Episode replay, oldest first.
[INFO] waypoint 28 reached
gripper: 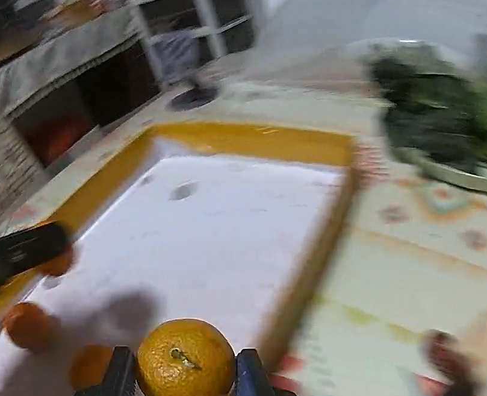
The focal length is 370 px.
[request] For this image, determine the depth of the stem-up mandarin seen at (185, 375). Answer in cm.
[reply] 9.9
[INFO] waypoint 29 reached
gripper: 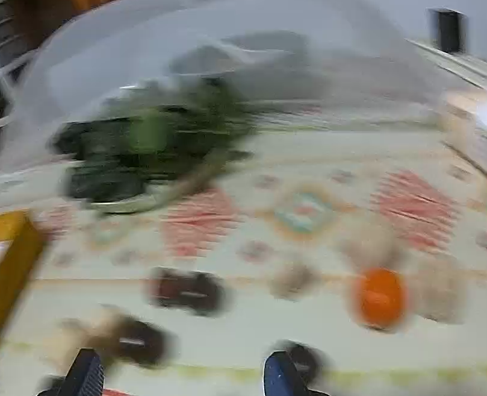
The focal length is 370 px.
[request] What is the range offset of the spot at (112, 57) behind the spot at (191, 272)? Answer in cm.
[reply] 26.1
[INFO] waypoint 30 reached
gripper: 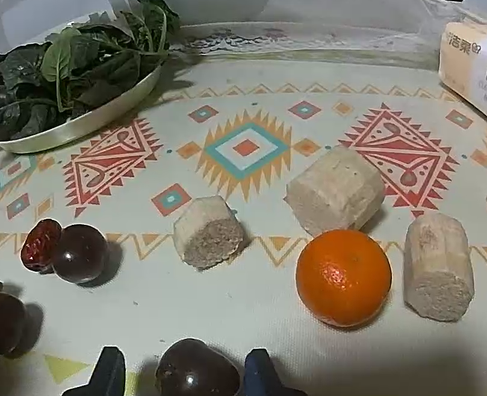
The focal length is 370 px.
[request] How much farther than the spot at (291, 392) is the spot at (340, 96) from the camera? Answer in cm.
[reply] 17.1
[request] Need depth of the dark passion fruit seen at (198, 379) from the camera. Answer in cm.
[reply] 10.2
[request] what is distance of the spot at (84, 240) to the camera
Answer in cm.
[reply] 15.4
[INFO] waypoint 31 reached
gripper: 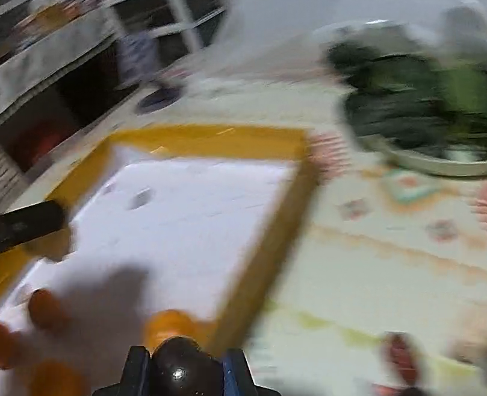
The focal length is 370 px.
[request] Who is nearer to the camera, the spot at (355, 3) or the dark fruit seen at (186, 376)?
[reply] dark fruit seen at (186, 376)
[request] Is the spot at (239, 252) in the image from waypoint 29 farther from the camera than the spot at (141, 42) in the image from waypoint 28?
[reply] No
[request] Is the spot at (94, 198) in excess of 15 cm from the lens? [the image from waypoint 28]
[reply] Yes
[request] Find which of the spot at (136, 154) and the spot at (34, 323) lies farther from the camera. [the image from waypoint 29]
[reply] spot at (136, 154)
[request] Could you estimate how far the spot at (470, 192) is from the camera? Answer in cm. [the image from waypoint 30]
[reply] 17.7
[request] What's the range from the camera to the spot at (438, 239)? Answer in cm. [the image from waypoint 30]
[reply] 12.2
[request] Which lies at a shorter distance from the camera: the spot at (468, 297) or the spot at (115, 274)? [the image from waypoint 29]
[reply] spot at (468, 297)
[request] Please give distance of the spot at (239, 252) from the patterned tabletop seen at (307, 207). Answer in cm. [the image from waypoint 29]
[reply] 7.2
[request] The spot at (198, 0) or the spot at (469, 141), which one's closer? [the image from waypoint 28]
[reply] spot at (469, 141)
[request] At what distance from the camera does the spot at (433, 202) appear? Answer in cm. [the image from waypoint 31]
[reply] 25.9
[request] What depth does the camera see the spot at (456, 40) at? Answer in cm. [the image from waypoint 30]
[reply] 22.1
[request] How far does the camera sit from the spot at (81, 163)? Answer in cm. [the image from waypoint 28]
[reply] 48.1
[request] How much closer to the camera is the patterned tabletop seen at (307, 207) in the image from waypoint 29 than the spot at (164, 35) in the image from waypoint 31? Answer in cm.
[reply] 112.1
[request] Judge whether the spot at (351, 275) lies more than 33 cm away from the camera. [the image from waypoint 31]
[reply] No
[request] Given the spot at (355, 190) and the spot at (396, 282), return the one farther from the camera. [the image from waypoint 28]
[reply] spot at (355, 190)
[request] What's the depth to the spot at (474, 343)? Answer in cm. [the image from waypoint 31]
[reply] 17.1
